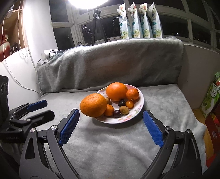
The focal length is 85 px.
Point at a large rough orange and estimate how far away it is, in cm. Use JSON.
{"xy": [93, 104], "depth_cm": 19.5}
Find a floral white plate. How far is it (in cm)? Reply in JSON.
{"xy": [140, 106], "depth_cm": 22.9}
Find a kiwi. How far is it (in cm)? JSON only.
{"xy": [124, 109], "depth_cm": 23.4}
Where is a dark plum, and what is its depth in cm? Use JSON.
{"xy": [117, 113], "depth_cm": 22.8}
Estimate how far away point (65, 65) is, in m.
0.349
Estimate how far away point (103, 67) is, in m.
0.332
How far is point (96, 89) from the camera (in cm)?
39.6
